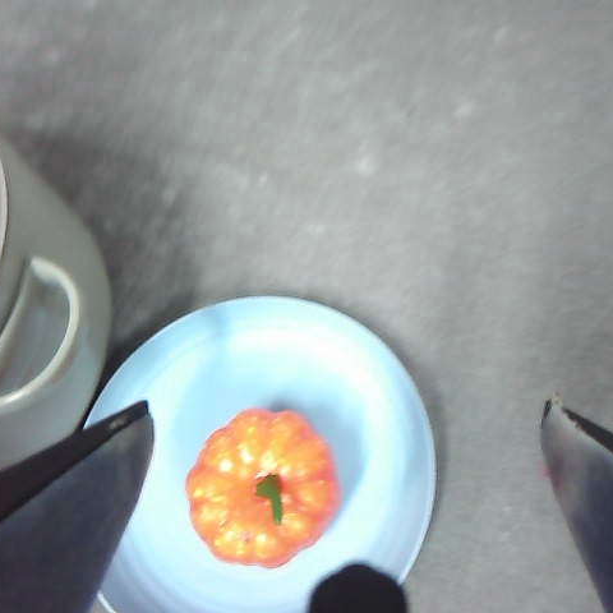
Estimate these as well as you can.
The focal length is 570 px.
The end effector reaches the pumpkin at (x=266, y=487) with its fingertips after moving 3.9 centimetres left, 11.0 centimetres down and 11.2 centimetres forward.
Measured sideways from the fingers, the position of the plate at (x=363, y=383) is 0.9 centimetres right.
The remaining forward travel before the fingers are even with the plate at (x=363, y=383) is 19.5 centimetres.
